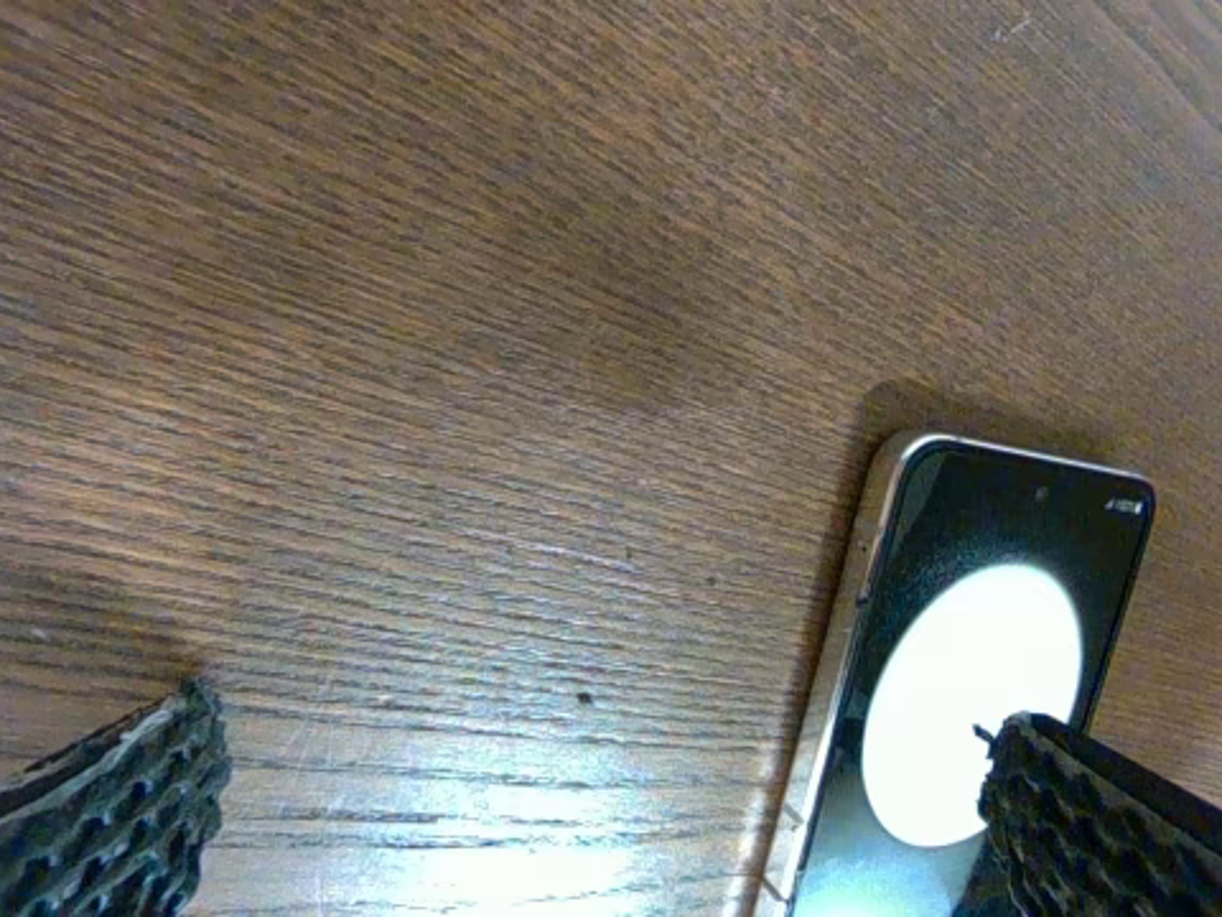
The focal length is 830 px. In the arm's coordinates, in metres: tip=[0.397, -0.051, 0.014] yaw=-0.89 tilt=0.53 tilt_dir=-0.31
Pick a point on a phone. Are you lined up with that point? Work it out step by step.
Phone: at (996, 543)
Spot straight below the gripper: (532, 661)
Gap right in the image ≈ 0.084 m
Gap up in the image ≈ 0.009 m
Image right, in the arm's axes = (cos(yaw), sin(yaw)) = (cos(-0.89), sin(-0.89)) = (0.629, -0.777)
Image up, in the arm's axes = (-sin(yaw), cos(yaw)) = (0.777, 0.629)
Move = gap right × image right + gap up × image up = 0.084 × (0.629, -0.777) + 0.009 × (0.777, 0.629) = (0.060, -0.060) m
New position = tip + move = (0.397, -0.051) + (0.060, -0.060) = (0.457, -0.111) m
Length of the move = √(0.060² + (-0.060)²) = 0.085 m
Lined up (within 0.02 m)? 0.085 ≥ 0.02, so no
